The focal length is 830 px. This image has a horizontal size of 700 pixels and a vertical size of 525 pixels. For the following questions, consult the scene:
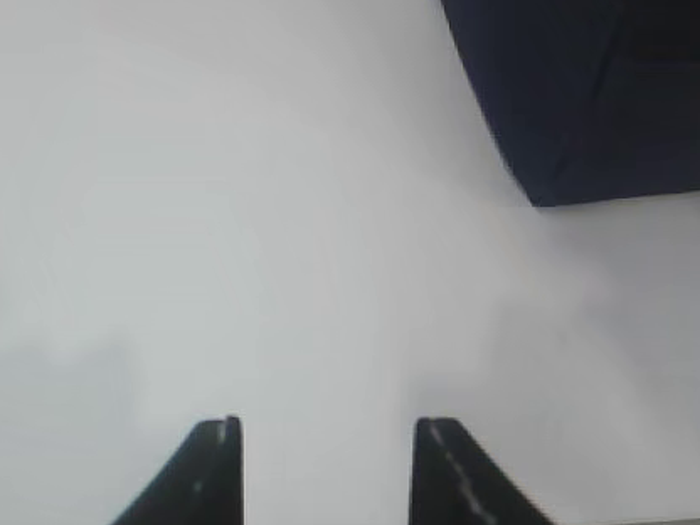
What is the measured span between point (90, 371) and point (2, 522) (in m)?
0.069

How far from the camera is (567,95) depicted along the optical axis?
1.196 feet

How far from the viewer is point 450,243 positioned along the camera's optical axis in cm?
40.1

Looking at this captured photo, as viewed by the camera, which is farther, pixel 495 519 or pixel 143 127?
pixel 143 127

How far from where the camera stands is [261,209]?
40.8cm

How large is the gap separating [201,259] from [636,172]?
20.8 cm

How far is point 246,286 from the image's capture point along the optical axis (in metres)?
0.381

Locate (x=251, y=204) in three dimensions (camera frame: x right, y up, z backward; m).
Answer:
(-0.049, 0.029, -0.410)

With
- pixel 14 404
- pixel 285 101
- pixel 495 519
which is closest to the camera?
pixel 495 519

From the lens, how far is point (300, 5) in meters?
0.502

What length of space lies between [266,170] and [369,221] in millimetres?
61

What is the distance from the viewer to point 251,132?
439 mm

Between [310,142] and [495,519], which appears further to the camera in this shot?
[310,142]

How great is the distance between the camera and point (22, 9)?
489mm

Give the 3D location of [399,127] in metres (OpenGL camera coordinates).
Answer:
(0.027, 0.073, -0.446)

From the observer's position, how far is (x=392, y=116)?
450 millimetres

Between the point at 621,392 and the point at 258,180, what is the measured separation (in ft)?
0.649

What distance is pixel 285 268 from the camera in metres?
0.388

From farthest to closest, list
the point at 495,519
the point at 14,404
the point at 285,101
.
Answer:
the point at 285,101, the point at 14,404, the point at 495,519

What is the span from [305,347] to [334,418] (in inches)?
1.42

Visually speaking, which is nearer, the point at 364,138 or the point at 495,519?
the point at 495,519

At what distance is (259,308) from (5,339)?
0.112 m

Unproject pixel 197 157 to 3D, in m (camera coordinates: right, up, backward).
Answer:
(-0.079, 0.055, -0.426)
